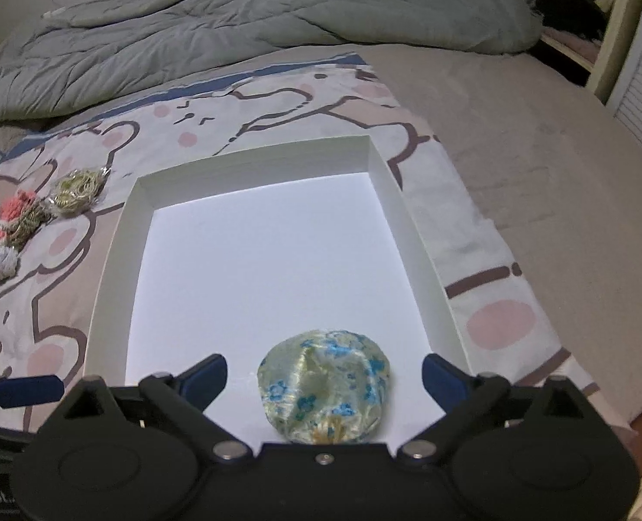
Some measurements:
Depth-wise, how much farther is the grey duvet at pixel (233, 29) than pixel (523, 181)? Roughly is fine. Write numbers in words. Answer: twenty-two centimetres
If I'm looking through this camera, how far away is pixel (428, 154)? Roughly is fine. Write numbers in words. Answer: thirty-six centimetres
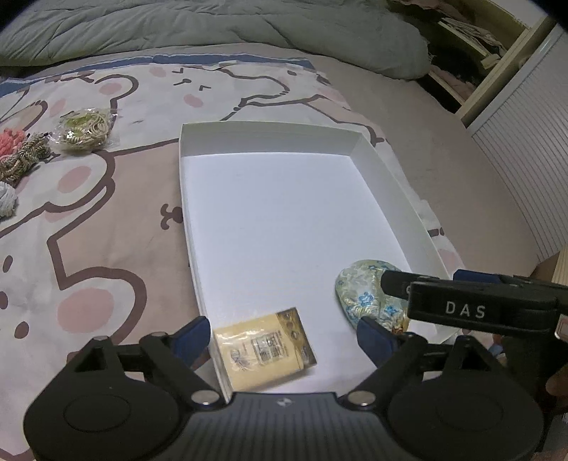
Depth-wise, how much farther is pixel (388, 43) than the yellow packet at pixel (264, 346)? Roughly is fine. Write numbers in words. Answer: fifty centimetres
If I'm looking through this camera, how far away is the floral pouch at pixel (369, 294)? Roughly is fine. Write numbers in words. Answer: twenty-five centimetres
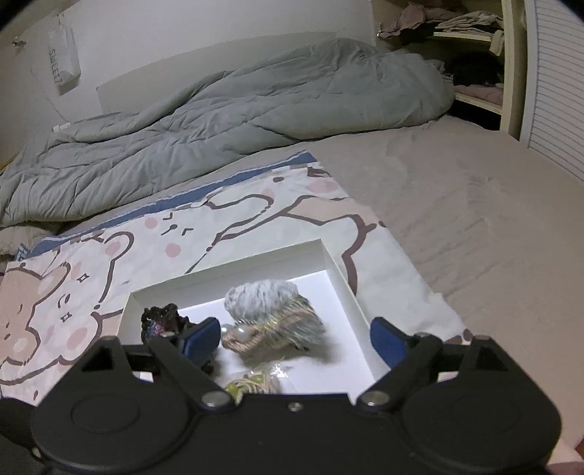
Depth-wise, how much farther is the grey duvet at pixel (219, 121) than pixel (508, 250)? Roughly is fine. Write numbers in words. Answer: thirty-seven centimetres
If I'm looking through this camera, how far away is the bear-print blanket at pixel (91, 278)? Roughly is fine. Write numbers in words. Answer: forty-two centimetres
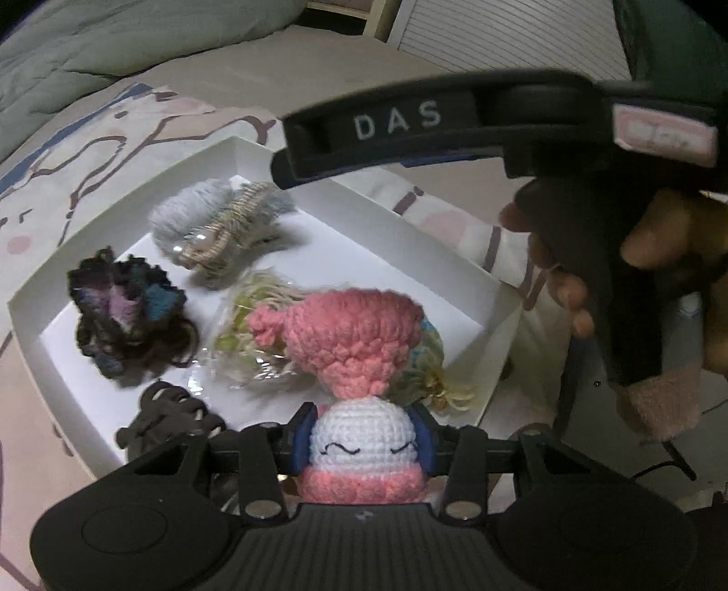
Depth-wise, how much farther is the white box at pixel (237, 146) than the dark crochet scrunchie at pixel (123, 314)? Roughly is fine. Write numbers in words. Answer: twelve centimetres
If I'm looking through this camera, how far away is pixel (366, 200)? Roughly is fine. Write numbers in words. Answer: twenty-six centimetres
